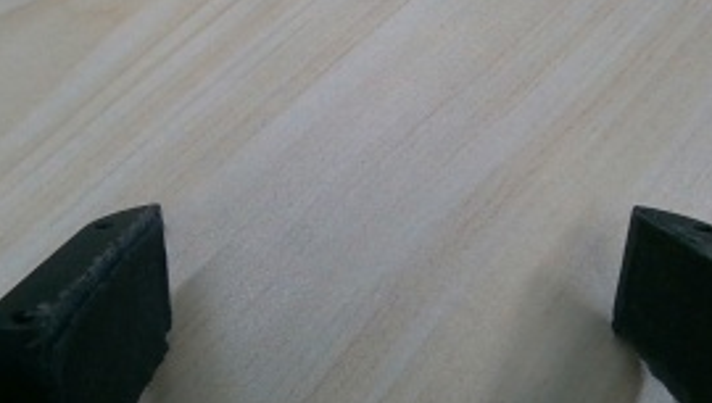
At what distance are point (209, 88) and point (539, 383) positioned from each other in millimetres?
91

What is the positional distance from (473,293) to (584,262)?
2.3 centimetres

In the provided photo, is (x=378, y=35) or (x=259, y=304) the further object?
(x=378, y=35)

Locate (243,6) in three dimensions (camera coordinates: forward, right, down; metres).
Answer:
(0.141, -0.028, -0.048)

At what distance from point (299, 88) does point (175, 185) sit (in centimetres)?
3.5

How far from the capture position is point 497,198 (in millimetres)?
117

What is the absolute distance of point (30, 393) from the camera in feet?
0.198

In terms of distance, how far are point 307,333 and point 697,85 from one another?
0.105 meters

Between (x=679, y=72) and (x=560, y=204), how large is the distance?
48 mm

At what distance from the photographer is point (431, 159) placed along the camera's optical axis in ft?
0.396

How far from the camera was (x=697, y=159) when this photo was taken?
0.123 meters

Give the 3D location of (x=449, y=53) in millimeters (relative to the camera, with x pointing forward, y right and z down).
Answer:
(135, 22, -35)

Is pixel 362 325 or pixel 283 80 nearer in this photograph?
pixel 362 325

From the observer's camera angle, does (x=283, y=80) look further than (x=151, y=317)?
Yes

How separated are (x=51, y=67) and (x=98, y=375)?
90 mm

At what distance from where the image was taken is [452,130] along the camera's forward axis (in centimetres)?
12.5

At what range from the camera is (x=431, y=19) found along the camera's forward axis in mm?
140

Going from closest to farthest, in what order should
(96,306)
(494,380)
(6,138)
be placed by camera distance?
(96,306)
(494,380)
(6,138)

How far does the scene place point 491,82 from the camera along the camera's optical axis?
13.1 cm

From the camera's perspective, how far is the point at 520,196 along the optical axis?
11.7 centimetres

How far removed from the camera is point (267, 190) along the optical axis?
11.7 centimetres

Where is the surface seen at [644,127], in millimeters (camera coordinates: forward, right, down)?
(126, 63, -16)

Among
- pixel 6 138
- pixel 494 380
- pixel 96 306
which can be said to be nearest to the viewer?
pixel 96 306
